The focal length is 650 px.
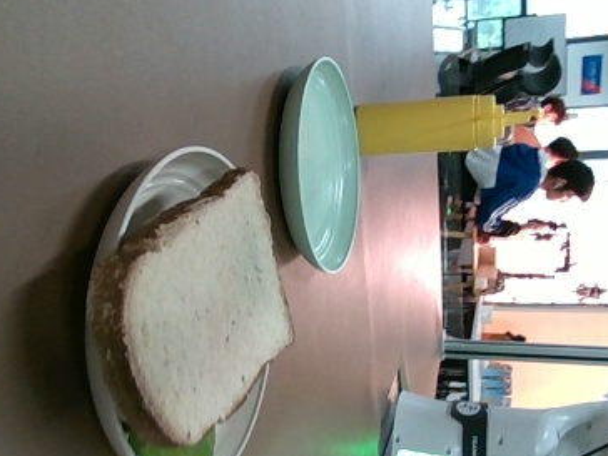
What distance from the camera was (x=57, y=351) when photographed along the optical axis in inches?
11.45

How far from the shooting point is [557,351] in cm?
158.7

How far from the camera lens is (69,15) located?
307 mm

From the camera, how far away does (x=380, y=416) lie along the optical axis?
947mm

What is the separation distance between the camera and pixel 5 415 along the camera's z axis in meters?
0.259

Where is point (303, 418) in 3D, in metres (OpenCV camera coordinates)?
(-0.001, 0.184, 0.613)

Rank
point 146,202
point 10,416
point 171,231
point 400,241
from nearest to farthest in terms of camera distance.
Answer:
point 10,416 → point 171,231 → point 146,202 → point 400,241

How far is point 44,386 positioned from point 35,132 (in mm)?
111

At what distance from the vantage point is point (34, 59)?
0.284m

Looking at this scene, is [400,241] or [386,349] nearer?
[386,349]

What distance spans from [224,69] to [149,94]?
0.343 feet

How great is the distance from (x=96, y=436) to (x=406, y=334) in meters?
0.911

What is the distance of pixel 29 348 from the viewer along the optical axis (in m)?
0.274

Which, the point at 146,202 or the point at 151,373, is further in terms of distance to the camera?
the point at 146,202

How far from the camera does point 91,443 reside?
309 millimetres

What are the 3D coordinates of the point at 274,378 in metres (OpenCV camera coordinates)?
(-0.025, 0.128, 0.542)

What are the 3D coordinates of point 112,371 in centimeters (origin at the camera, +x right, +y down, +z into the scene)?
(-8.0, 6.0, 26.5)

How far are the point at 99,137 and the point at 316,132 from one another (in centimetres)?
33.2

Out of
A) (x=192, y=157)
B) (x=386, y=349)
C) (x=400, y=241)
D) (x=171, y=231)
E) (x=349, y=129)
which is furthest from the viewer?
(x=400, y=241)

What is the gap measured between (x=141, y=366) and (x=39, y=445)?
6.1cm

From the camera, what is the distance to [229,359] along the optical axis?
1.082 feet

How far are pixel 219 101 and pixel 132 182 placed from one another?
14.7cm
